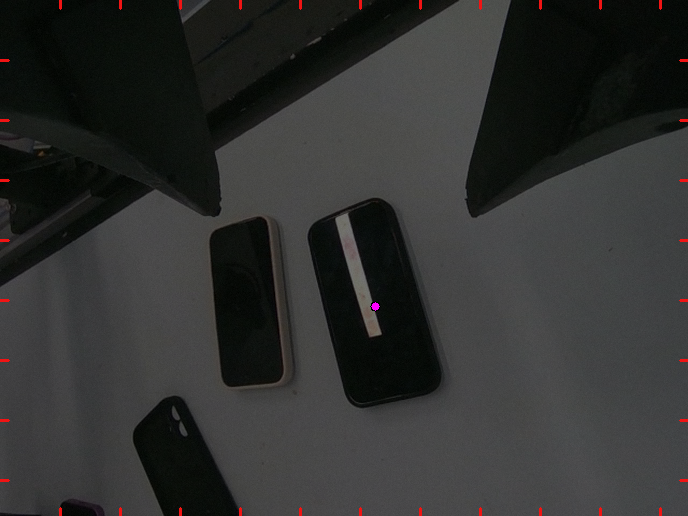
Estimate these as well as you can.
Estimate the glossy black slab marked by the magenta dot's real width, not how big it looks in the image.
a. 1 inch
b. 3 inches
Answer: b.
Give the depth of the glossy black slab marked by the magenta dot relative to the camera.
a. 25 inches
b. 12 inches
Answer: b.
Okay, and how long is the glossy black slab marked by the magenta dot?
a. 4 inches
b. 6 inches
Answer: b.
